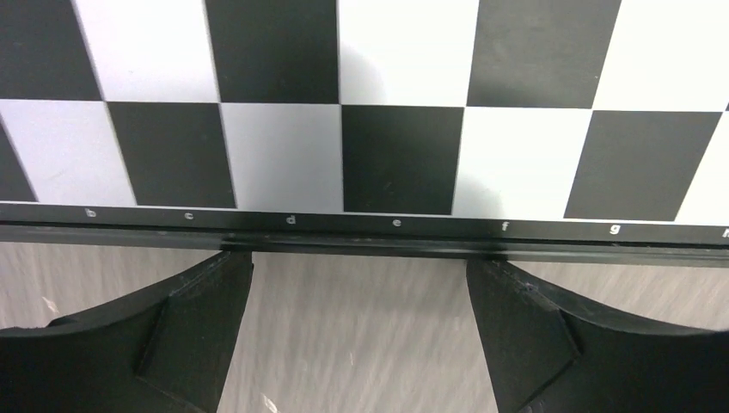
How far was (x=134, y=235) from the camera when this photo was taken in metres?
0.140

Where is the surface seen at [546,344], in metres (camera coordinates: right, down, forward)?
(0.043, 0.032, 0.086)

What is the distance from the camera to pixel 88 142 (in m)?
0.126

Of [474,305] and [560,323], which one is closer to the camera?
[560,323]

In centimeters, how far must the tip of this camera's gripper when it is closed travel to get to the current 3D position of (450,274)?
4.0

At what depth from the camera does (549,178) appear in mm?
123

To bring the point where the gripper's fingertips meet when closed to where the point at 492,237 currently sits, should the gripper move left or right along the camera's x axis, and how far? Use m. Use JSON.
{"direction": "right", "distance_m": 0.049}

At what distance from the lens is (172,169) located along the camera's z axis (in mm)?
129

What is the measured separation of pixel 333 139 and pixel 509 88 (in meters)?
0.056

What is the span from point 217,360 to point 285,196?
0.186 ft

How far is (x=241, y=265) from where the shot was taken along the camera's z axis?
136 millimetres

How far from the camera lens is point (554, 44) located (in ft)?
0.343

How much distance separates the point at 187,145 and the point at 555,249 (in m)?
0.134

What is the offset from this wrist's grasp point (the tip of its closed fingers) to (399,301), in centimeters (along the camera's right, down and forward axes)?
(1.8, 2.3, 1.3)

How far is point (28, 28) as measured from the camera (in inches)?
4.34

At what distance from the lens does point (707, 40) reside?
103 mm

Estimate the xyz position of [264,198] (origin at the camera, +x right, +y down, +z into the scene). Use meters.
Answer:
(-0.035, -0.004, 0.132)

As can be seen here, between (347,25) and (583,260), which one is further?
(583,260)

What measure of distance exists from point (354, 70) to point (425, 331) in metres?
0.118

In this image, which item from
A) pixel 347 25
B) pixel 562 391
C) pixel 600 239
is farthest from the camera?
pixel 600 239

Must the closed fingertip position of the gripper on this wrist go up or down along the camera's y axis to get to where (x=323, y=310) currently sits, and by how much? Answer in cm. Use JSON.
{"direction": "down", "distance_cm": 2.8}

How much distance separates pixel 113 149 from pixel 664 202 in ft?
0.622

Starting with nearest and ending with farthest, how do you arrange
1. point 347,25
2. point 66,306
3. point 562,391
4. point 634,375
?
point 634,375 < point 562,391 < point 347,25 < point 66,306

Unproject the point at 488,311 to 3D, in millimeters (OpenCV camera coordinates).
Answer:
(42, 34, 125)

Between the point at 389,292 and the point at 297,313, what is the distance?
44mm

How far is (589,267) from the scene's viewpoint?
150 millimetres

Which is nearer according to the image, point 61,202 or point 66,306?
point 61,202
